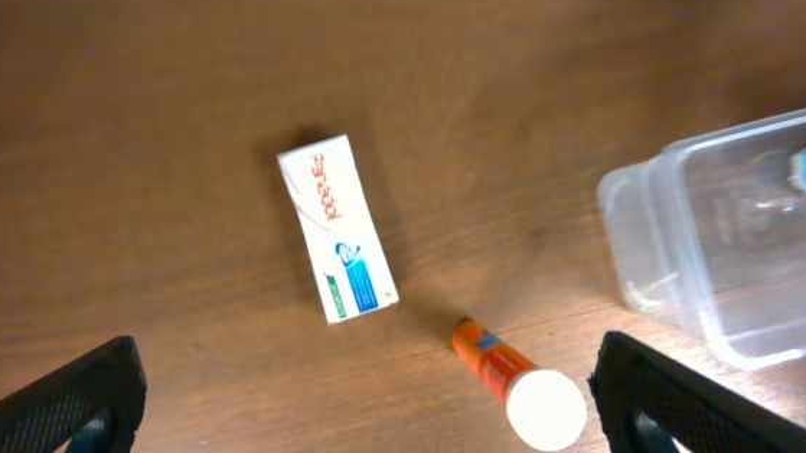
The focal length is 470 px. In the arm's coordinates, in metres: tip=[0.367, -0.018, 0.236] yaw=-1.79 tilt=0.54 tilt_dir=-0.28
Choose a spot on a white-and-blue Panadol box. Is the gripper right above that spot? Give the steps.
White-and-blue Panadol box: at (358, 289)
Where the gripper would land: (359, 269)
Error right in the image ≈ 0.000 m
Error up in the image ≈ -0.013 m
Image right, in the arm's axes = (cos(yaw), sin(yaw)) = (cos(-1.79), sin(-1.79)) = (-0.217, -0.976)
Image up, in the arm's axes = (-sin(yaw), cos(yaw)) = (0.976, -0.217)
Move = error right × image right + error up × image up = 0.000 × (-0.217, -0.976) + (-0.013) × (0.976, -0.217) = (-0.013, 0.003) m
Target = tip + move = (0.367, -0.018) + (-0.013, 0.003) = (0.354, -0.015) m
Distance to move = √((-0.013)² + 0.003²) = 0.013 m
Lined up (within 0.02 m)? 0.013 < 0.02, so yes
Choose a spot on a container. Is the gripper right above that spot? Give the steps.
Container: at (720, 224)
Where the gripper would land: (359, 269)
Error right in the image ≈ 0.281 m
Error up in the image ≈ 0.034 m
Image right, in the arm's axes = (cos(yaw), sin(yaw)) = (cos(-1.79), sin(-1.79)) = (-0.217, -0.976)
Image up, in the arm's axes = (-sin(yaw), cos(yaw)) = (0.976, -0.217)
Move = error right × image right + error up × image up = 0.281 × (-0.217, -0.976) + 0.034 × (0.976, -0.217) = (-0.028, -0.282) m
Target = tip + move = (0.367, -0.018) + (-0.028, -0.282) = (0.339, -0.300) m
Distance to move = √((-0.028)² + (-0.282)²) = 0.283 m
Lined up (within 0.02 m)? 0.283 ≥ 0.02, so no
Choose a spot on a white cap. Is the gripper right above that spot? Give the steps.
White cap: at (547, 404)
Where the gripper would land: (359, 269)
Error right in the image ≈ 0.085 m
Error up in the image ≈ -0.052 m
Image right, in the arm's axes = (cos(yaw), sin(yaw)) = (cos(-1.79), sin(-1.79)) = (-0.217, -0.976)
Image up, in the arm's axes = (-sin(yaw), cos(yaw)) = (0.976, -0.217)
Move = error right × image right + error up × image up = 0.085 × (-0.217, -0.976) + (-0.052) × (0.976, -0.217) = (-0.069, -0.072) m
Target = tip + move = (0.367, -0.018) + (-0.069, -0.072) = (0.298, -0.090) m
Distance to move = √((-0.069)² + (-0.072)²) = 0.100 m
Lined up (within 0.02 m)? 0.100 ≥ 0.02, so no
